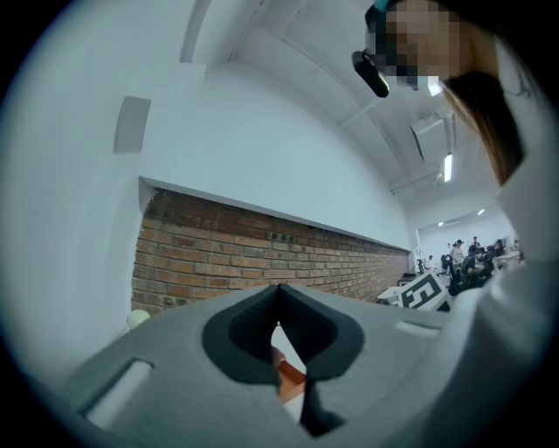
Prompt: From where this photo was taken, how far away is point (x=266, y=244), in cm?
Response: approx. 79.1cm

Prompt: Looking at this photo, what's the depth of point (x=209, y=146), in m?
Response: approx. 0.577m

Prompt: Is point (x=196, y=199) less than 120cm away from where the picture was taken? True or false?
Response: true

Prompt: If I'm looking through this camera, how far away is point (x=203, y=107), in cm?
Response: approx. 59.4cm

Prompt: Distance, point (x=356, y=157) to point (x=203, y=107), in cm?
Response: approx. 204.4cm

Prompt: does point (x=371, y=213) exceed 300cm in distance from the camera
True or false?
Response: false

